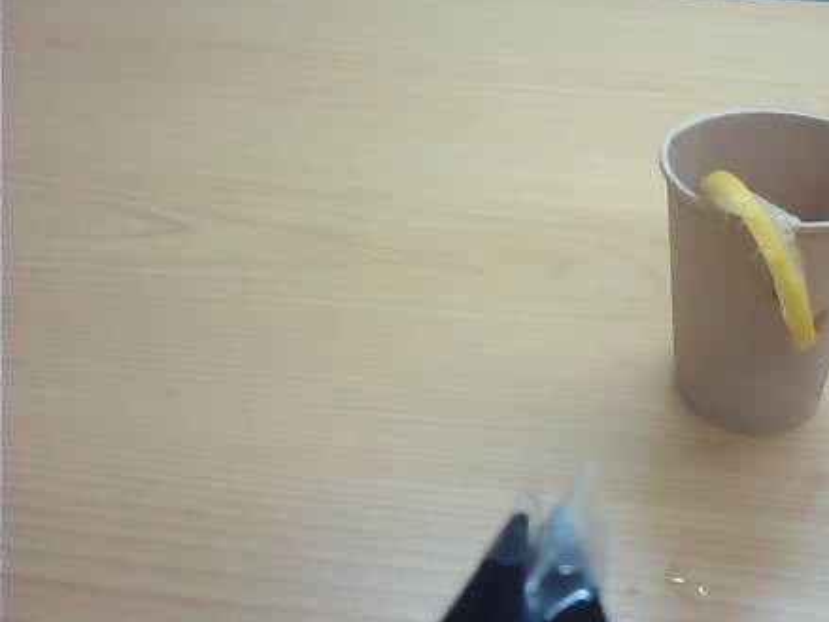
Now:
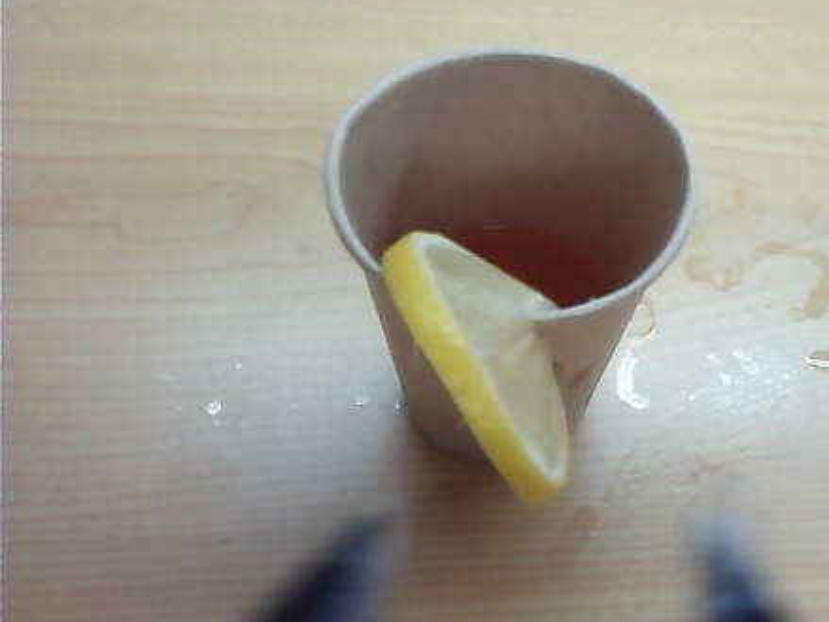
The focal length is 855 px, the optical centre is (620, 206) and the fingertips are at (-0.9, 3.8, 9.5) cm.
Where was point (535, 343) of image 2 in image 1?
[795, 240]
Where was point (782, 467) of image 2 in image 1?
out of view
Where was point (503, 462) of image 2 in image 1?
[784, 288]
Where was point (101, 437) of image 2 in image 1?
[459, 382]
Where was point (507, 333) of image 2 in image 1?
[781, 227]
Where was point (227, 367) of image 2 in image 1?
[546, 351]
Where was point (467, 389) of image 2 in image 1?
[766, 236]
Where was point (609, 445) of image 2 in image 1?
out of view
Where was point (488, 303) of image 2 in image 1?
[770, 209]
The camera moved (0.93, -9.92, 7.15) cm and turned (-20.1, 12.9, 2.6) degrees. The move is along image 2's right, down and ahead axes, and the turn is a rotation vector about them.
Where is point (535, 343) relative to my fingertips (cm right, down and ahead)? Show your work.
Match in image 1: (795, 240)
Lens distortion: small
Without the rotation = (795, 240) rotated by (20.1, -12.9, -2.6) degrees = (596, -72)
Shift in y = -72 - 343 = -415 px
Pixels from centre = -72 - 206 = -278 px
Depth = (focal length × move down - pixels from centre × move ahead) / shift = (855 × (-9.92) - (-278) × 7.15) / (-415) = (-8481.6 - (-1987.7)) / (-415) = -6493.9 / (-415) = 15.6 cm
Right of the camera = (x - centre x) × depth / focal length = (535 - 620) × 15.6 / 855 = -1.6 cm
Down from the camera = (y - centre y) × depth / focal length = (343 - 206) × 15.6 / 855 = 2.5 cm
From the fingertips = (right, down, depth) - fingertips = (-1.6, 2.5, 15.6) - (-0.9, 3.8, 9.5) = (-0.7, -1.3, 6.1) cm
Between the fingers? no
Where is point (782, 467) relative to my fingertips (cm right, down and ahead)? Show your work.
Match in image 1: out of view, so can't triangulate
Depth by eye ≈ 24.5 cm
Right of the camera = (x - centre x) × depth / focal length = (782 - 620) × 24.5 / 855 = 4.6 cm
Down from the camera = (y - centre y) × depth / focal length = (467 - 206) × 24.5 / 855 = 7.5 cm
From the fingertips = (right, down, depth) - fingertips = (4.6, 7.5, 24.5) - (-0.9, 3.8, 9.5) = (5.5, 3.7, 15.0) cm
Between the fingers? no
